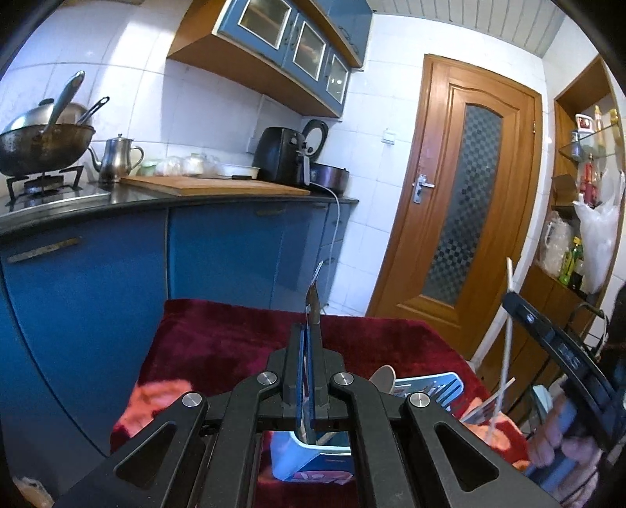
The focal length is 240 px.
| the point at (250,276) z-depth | 0.787 m |
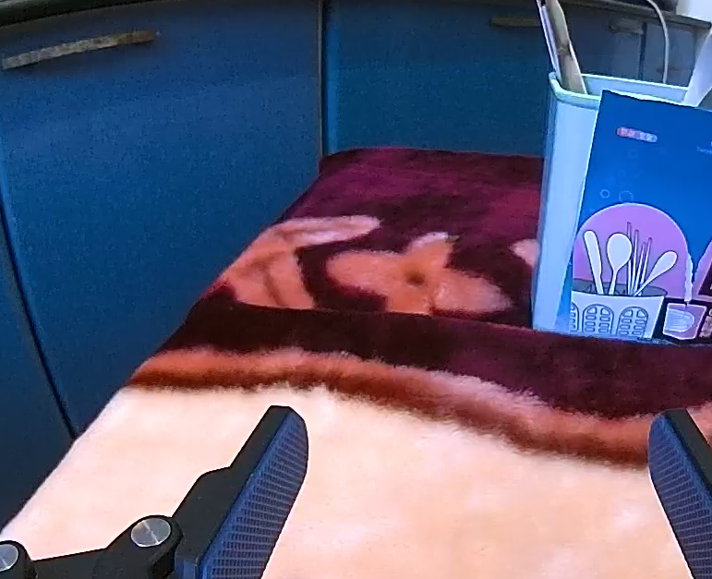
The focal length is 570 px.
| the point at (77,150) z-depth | 0.486 m |
